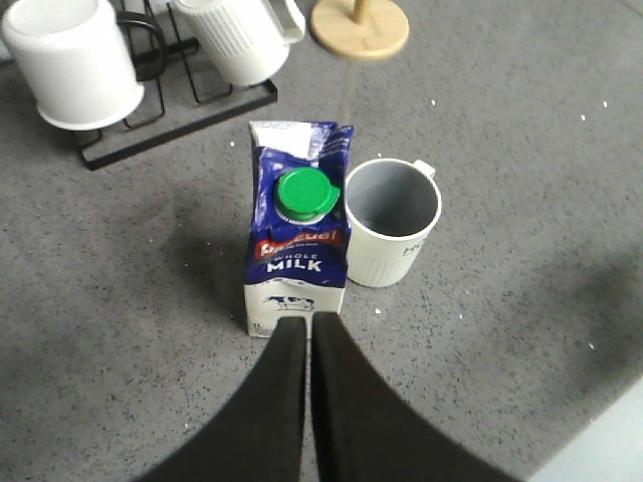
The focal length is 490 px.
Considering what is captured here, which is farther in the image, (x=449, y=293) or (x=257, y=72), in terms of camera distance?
(x=257, y=72)

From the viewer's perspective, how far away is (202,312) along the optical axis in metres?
0.444

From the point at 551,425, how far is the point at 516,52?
455mm

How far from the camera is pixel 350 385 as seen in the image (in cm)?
8.1

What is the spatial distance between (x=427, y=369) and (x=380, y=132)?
27.3cm

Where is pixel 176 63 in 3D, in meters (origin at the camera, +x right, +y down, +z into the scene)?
(-0.178, -0.189, 0.604)

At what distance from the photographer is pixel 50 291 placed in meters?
0.444

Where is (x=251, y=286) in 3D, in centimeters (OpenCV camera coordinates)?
(-5.0, 4.8, 34.6)

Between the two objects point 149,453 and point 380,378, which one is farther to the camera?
point 149,453

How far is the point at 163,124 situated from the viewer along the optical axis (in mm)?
552

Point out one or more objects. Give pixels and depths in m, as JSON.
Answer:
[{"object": "milk", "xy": [295, 241], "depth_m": 0.307}, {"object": "cup", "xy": [391, 221], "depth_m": 0.482}]

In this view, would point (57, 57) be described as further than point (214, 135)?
No

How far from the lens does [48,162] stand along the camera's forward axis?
520 mm

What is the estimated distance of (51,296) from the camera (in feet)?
1.448

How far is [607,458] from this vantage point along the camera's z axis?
40.0 centimetres

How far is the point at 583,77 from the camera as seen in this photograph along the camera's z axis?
24.48 inches

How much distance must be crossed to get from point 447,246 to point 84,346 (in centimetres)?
34.2

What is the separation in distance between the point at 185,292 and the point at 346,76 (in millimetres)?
334
